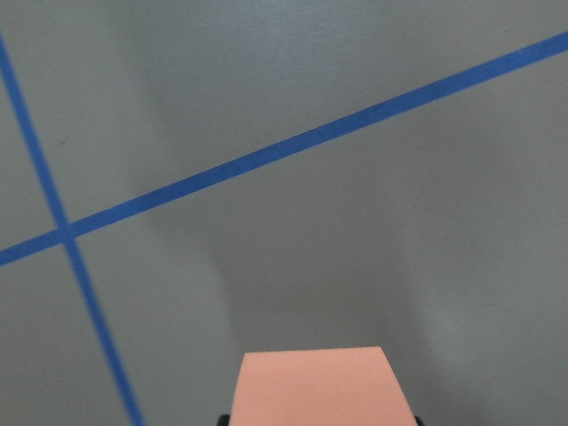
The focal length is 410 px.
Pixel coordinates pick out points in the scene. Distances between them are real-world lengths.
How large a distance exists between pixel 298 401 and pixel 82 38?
0.257 metres

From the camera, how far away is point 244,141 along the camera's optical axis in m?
0.256

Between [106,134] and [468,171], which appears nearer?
[468,171]

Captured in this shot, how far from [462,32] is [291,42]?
3.92 inches

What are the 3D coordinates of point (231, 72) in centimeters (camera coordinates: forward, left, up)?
(25.5, 3.3, 8.7)

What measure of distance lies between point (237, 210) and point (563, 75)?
0.204m

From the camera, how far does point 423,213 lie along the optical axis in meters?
0.244

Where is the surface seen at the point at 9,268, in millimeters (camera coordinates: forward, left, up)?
(283, 191, -40)

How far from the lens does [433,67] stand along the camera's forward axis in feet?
0.784

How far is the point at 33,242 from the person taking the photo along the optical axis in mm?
280

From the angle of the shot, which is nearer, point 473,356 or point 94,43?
point 473,356

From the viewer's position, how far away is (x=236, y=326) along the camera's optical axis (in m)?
0.263

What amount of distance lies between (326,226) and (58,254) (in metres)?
0.182

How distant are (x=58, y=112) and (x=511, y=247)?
0.298 m

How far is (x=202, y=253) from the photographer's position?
26.4 centimetres

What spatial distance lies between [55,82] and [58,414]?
0.227 meters

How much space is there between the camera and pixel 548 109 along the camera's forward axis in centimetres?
23.2

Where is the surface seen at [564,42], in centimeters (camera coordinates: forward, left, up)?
(22.9, -15.7, 9.5)

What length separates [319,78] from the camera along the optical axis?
0.248 metres

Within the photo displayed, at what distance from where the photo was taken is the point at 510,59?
23.3 centimetres
